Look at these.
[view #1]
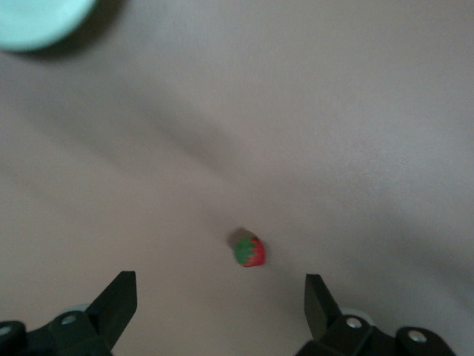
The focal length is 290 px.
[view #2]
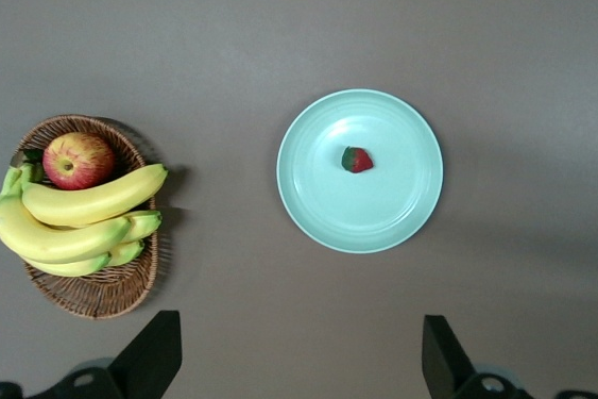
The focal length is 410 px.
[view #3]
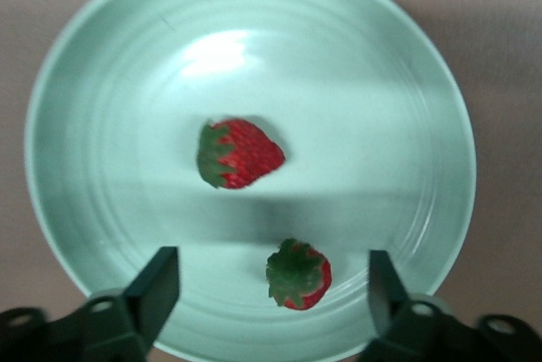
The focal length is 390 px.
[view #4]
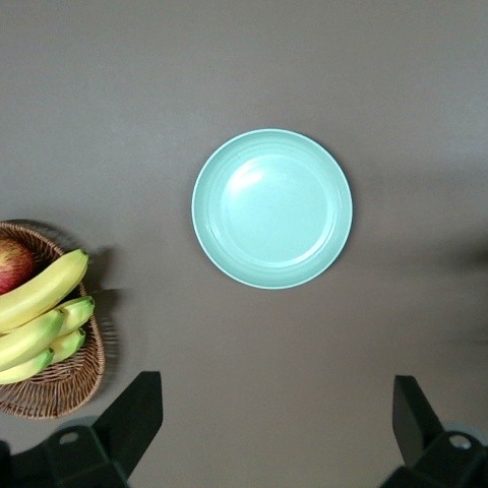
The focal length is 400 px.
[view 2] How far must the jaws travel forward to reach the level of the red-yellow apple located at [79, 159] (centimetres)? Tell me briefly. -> Roughly 32.7 cm.
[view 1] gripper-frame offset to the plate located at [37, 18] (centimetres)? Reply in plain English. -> 17.5 cm to the left, 20.1 cm up and 11.4 cm forward in the hand's frame.
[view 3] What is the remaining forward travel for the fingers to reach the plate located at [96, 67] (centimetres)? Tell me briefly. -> 1.4 cm.
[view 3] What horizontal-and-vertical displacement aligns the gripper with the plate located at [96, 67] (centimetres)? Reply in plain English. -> 8.0 cm to the left and 9.0 cm up, then it's aligned.
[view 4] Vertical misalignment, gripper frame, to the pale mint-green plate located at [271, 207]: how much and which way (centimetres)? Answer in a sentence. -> The pale mint-green plate located at [271, 207] is 8.4 cm up.
